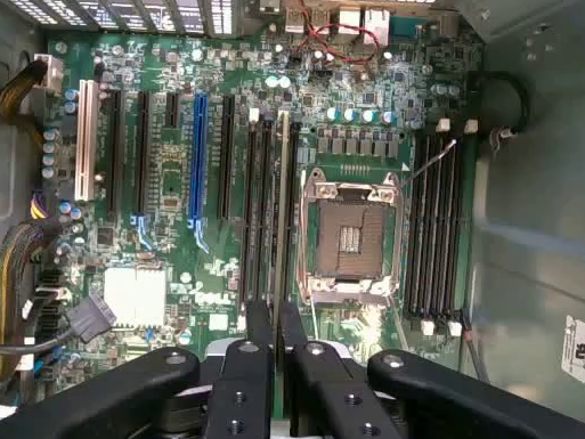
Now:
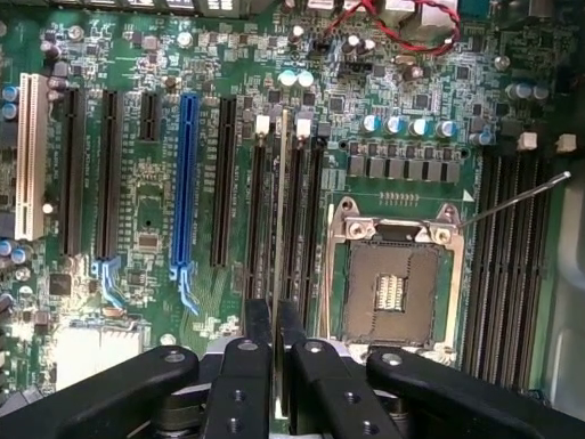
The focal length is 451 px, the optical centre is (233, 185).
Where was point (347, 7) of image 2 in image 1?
[312, 31]
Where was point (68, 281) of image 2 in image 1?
[111, 233]
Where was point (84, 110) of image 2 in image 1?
[124, 106]
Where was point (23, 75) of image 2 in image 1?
[81, 81]
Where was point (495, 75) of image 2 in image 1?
[423, 78]
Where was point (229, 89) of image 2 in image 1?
[230, 90]
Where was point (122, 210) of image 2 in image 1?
[151, 180]
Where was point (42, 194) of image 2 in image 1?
[93, 168]
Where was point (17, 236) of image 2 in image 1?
[76, 198]
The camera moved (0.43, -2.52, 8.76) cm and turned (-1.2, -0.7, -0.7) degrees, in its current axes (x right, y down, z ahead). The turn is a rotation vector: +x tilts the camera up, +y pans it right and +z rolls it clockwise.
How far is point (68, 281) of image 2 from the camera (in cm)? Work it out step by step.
In image 1: (111, 233)
Lens distortion: small
With the camera's turn undone = (111, 233) rotated by (1.2, 0.7, 0.7) degrees = (117, 222)
Parallax in y = 222 - 281 = -59 px
Pixels from centre = 222 - 185 = 37 px
Depth = (focal length * move down - pixels from centre * move ahead) / parallax = (451 * (-2.52) - 37 * 8.76) / (-59) = (-1136.52 - 324.12) / (-59) = -1460.64 / (-59) = 24.8 cm
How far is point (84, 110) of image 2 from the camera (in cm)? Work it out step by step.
In image 1: (124, 106)
Lens distortion: small
With the camera's turn undone = (124, 106) rotated by (1.2, 0.7, 0.7) degrees = (130, 95)
Parallax in x = 130 - 84 = 46 px
Pixels from centre = 130 - 233 = -103 px
Depth = (focal length * move right - pixels from centre * move ahead) / parallax = (451 * 0.43 - (-103) * 8.76) / 46 = (193.93 - (-902.28)) / 46 = 1096.21 / 46 = 23.8 cm
